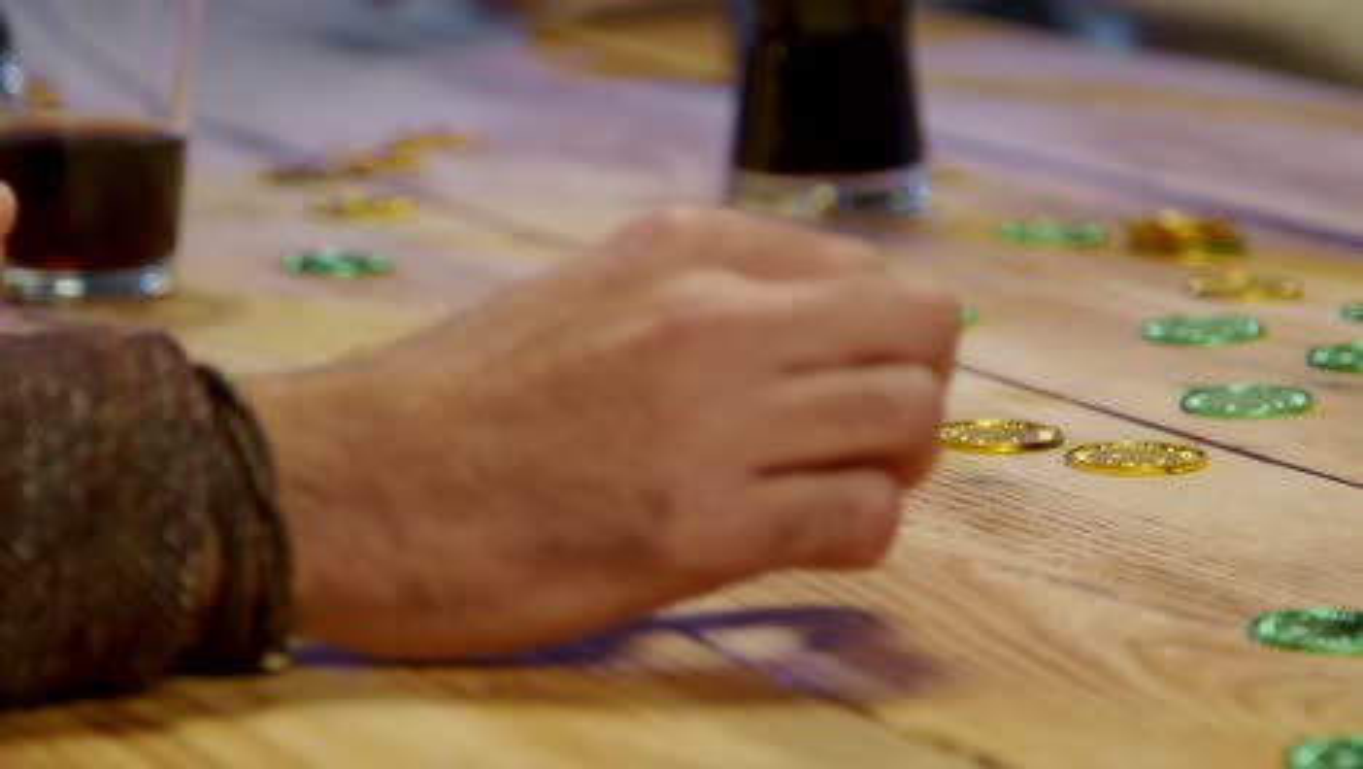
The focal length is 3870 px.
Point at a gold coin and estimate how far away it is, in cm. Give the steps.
Location: (1137, 458)
Edge pixels: (1067, 458), (1204, 458)
Size in pixels = 1204 − 1067 = 137 px
Actual size ≈ 3.4 cm
Distance from the camera = focal length × actual size / size in pixels = 3870 × 3.4 / 137 = 96.0 cm
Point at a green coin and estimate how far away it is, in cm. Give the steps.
Location: (1204, 330)
Edge pixels: (1143, 330), (1262, 330)
Size in pixels = 1262 − 1143 = 119 px
Actual size ≈ 3.4 cm
Distance from the camera = focal length × actual size / size in pixels = 3870 × 3.4 / 119 = 110.6 cm
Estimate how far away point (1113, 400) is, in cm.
103.1
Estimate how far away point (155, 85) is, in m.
1.207
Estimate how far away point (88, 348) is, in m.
0.815
